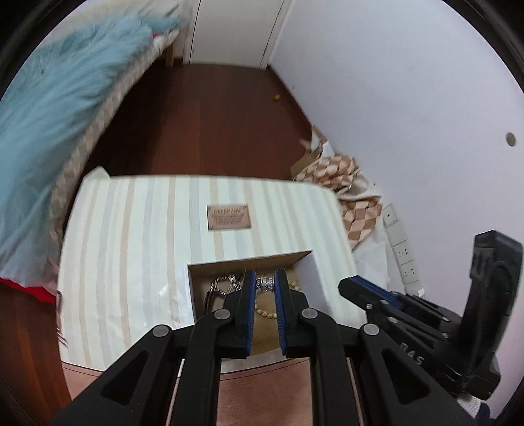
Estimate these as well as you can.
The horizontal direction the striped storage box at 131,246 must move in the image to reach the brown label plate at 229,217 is right.
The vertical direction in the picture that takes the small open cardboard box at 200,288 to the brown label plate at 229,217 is up.
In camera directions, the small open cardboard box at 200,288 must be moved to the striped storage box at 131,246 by 12.1 cm left, 6.0 cm up and 0.3 cm back.
